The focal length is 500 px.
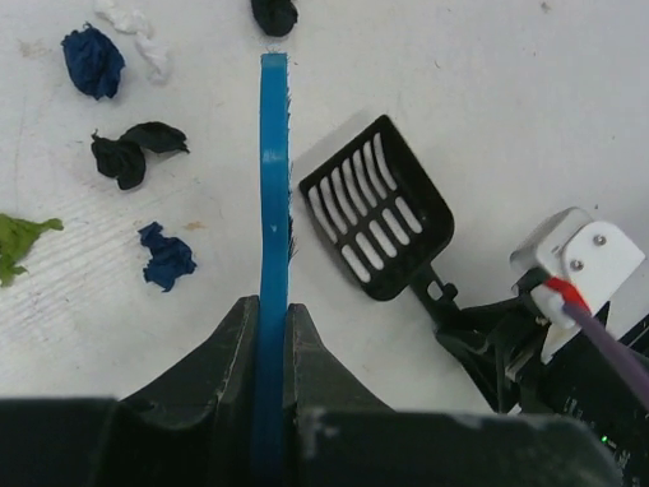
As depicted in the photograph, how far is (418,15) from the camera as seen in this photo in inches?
17.29

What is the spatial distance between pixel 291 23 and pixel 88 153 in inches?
6.88

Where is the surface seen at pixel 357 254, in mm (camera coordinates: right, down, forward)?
(25, 9, 395)

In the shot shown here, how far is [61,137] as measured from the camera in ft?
1.05

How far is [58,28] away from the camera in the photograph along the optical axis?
1.067 feet

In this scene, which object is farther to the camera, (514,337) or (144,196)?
(144,196)

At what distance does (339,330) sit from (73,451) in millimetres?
362

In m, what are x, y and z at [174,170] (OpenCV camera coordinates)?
(-0.106, -0.052, 0.348)

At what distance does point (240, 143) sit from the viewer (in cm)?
36.9

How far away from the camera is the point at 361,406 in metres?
0.07

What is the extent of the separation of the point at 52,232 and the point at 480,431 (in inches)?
13.30

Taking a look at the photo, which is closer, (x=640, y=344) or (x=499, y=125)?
(x=499, y=125)

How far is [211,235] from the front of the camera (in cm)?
35.5

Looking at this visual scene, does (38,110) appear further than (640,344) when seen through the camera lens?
No

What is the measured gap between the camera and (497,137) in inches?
18.17

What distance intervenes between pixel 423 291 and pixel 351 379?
328mm

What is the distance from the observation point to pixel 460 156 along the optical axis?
0.44 meters
